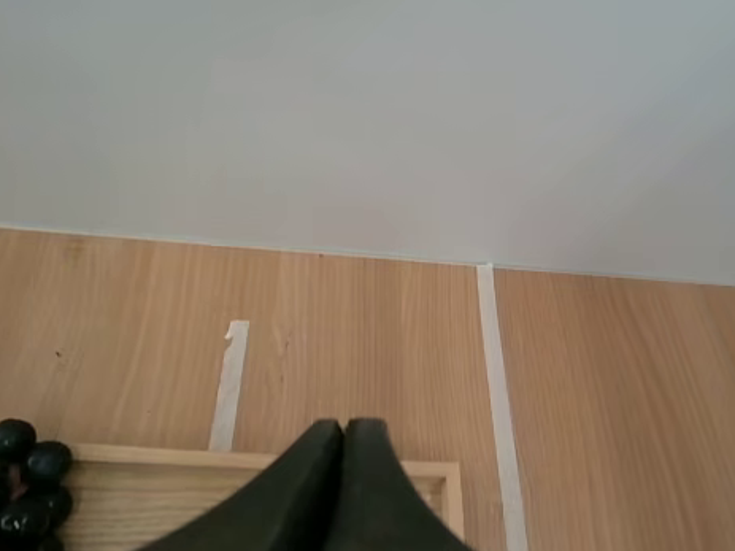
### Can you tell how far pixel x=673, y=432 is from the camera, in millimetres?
376 mm

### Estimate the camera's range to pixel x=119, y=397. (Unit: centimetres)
35.9 cm

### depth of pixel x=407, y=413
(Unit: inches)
14.5 in

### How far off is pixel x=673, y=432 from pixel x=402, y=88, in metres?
0.272 m

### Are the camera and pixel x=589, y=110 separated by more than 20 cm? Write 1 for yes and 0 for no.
1

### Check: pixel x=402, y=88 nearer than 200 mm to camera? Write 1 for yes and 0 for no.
0

